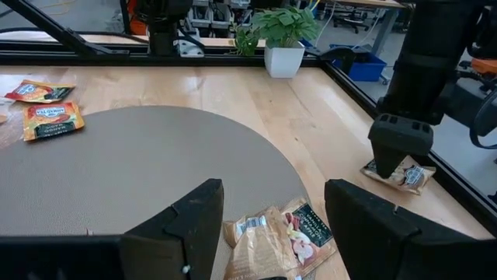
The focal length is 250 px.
> Gripper needs to go left or right to reach the orange-yellow tea sachet at (52, 120)?
(1) left (2) right
(1)
> gripper pushed 10 centimeters where it points... still short of the orange-yellow tea sachet at (52, 120)?
(1) Yes (2) No
(1)
